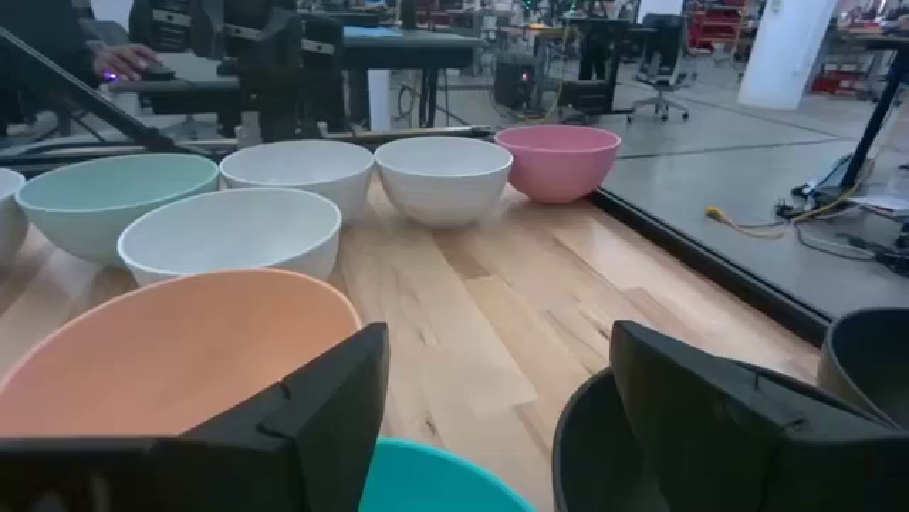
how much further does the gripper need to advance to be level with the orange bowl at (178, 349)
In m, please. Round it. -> That'd be 0.13 m.
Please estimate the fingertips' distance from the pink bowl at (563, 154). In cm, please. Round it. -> It's 42 cm.
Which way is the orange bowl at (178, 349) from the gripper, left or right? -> The orange bowl at (178, 349)? left.
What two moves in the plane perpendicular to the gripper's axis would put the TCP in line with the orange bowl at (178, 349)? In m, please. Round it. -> You'd move 0.17 m to the left and 0.09 m down.
